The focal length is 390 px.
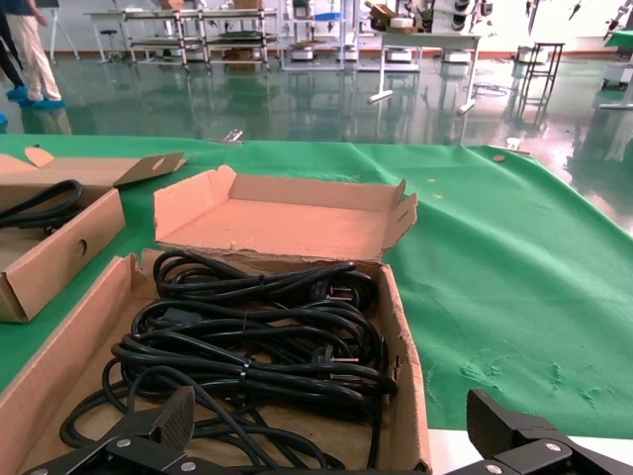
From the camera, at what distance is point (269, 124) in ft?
10.387

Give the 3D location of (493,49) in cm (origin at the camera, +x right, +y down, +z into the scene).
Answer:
(204.4, -222.2, 449.5)

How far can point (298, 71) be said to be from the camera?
464.8cm

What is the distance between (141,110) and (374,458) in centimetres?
395.3

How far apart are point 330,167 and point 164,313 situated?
38.1 centimetres

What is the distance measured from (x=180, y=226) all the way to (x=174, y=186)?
0.146 feet

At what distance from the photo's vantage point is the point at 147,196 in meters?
0.544

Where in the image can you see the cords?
[256,337]

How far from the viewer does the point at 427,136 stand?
113.76 inches

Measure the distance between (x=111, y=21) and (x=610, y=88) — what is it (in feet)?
19.935

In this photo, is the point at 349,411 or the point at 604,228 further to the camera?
the point at 604,228

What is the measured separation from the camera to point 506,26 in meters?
4.344

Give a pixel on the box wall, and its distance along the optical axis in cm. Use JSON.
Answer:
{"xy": [403, 345], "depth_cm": 25.7}

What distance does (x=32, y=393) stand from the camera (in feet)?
0.793

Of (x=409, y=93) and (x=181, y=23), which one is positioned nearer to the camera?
(x=409, y=93)

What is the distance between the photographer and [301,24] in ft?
15.157

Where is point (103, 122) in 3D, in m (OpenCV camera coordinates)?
(-1.851, -1.010, 3.304)

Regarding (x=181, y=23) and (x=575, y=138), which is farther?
(x=181, y=23)

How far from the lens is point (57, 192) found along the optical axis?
0.457m
